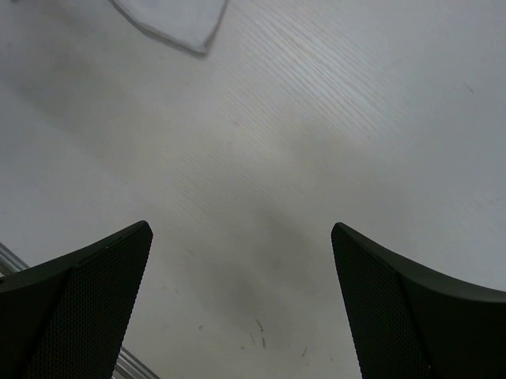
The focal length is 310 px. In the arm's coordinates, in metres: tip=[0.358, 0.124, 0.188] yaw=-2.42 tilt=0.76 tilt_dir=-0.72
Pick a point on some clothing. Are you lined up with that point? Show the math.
Clothing: at (177, 20)
Going straight down, the gripper lands at: (269, 187)
Offset right in the picture ≈ -0.093 m
Offset up in the picture ≈ 0.167 m
Picture right, in the arm's axes = (cos(yaw), sin(yaw)) = (cos(-2.42), sin(-2.42)) = (-0.751, -0.661)
Picture up, in the arm's axes = (-sin(yaw), cos(yaw)) = (0.661, -0.751)
Move = offset right · picture right + offset up · picture up = -0.093 · (-0.751, -0.661) + 0.167 · (0.661, -0.751) = (0.180, -0.064) m
Target = tip + move = (0.358, 0.124) + (0.180, -0.064) = (0.538, 0.060) m
Distance to move = √(0.180² + (-0.064)²) = 0.191 m
Lined up (within 0.02 m)? 0.191 ≥ 0.02, so no
